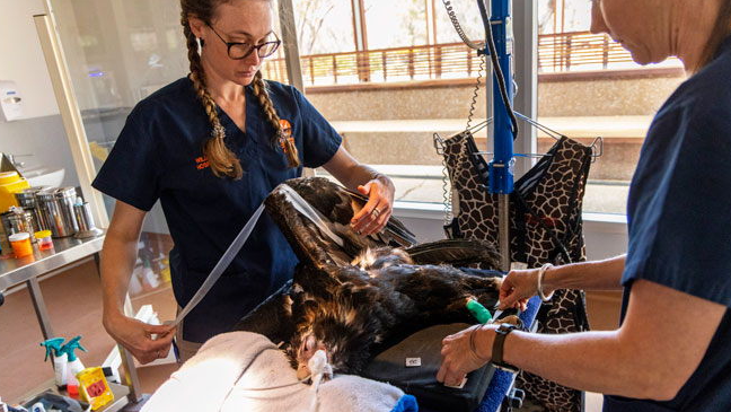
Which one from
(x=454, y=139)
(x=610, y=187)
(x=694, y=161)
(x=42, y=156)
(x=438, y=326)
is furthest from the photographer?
(x=42, y=156)

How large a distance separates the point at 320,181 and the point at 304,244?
235mm

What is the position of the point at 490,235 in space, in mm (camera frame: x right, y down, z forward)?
(452, 106, 1907)

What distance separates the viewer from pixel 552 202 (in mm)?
1763

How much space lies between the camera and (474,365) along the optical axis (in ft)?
2.88

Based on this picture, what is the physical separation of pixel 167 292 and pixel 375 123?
1630 millimetres

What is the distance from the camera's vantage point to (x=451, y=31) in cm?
271

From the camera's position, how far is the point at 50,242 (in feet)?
6.80

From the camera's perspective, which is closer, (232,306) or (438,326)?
(438,326)

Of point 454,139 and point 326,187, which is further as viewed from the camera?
point 454,139

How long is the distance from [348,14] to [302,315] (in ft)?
7.48

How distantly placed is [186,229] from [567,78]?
192 cm

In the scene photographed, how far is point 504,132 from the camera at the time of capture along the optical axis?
1.55 metres

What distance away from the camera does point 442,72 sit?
9.38 ft

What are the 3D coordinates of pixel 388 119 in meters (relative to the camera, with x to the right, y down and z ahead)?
(0.14, -0.52, 3.15)

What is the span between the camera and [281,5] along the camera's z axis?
2491 millimetres

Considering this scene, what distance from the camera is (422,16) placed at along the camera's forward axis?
2.78 metres

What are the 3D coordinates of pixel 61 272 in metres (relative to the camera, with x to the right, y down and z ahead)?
(-2.31, 0.50, 4.03)

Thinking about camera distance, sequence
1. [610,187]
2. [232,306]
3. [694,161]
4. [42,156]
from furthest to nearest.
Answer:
[42,156] → [610,187] → [232,306] → [694,161]

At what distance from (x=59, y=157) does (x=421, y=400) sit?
3.95 meters

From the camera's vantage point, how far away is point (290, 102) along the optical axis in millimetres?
1490

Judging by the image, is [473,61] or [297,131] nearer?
[297,131]

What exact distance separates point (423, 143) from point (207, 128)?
1.94 m
